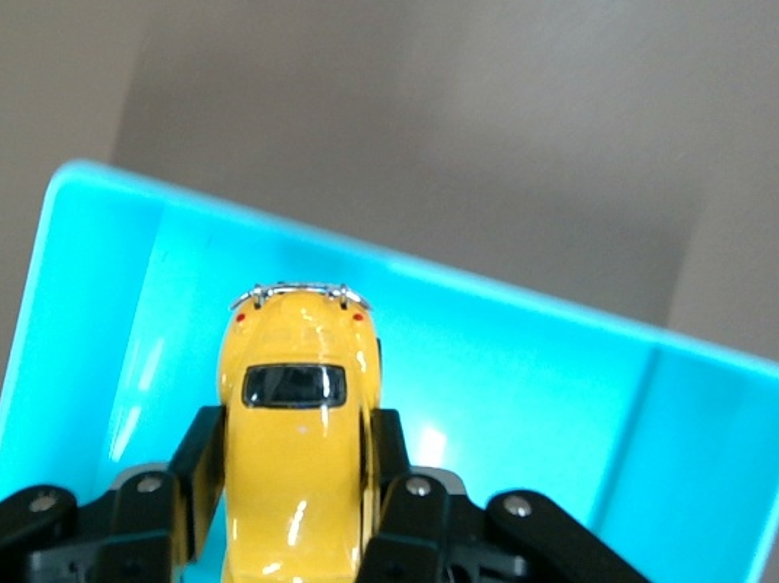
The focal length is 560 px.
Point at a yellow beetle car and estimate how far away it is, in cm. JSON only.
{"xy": [301, 350], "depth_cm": 14.6}
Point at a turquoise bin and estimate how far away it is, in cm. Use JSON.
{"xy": [659, 434], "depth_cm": 29.4}
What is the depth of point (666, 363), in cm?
30.5
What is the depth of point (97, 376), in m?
0.317
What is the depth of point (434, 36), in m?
0.315
